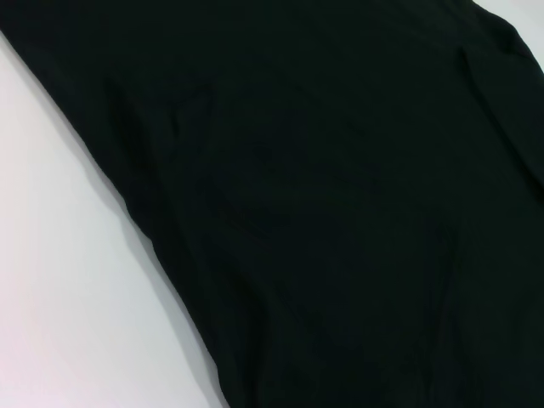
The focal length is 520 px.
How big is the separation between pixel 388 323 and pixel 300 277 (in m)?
0.050

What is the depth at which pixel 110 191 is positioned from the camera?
25.5 centimetres

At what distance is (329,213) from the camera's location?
0.297 meters

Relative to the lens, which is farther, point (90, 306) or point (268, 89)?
point (268, 89)

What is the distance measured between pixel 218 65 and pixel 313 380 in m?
0.208

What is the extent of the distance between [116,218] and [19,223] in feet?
0.136

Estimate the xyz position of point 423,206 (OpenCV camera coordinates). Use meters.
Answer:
(0.101, -0.001, 0.333)

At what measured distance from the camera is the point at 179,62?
323 mm

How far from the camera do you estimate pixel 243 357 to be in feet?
0.737

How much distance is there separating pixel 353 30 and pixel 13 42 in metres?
0.267

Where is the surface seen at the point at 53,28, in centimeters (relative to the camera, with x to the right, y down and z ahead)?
(-12.0, -10.1, 29.6)

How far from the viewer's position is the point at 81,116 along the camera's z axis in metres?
0.270

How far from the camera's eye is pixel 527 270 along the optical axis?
13.01 inches

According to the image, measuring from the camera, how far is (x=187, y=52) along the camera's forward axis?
1.090 feet

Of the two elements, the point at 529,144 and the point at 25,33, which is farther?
the point at 529,144

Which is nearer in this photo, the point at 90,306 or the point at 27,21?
the point at 90,306

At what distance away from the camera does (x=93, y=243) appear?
0.235 metres

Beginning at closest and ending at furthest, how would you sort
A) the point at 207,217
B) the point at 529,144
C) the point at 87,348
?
the point at 87,348 < the point at 207,217 < the point at 529,144

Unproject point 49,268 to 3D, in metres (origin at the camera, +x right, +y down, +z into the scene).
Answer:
(-0.091, 0.026, 0.220)

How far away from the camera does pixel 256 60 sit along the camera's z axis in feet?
1.176

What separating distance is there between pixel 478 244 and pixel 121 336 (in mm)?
227

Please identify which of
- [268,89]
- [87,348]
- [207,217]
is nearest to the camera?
[87,348]

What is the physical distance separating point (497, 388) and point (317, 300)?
0.102m
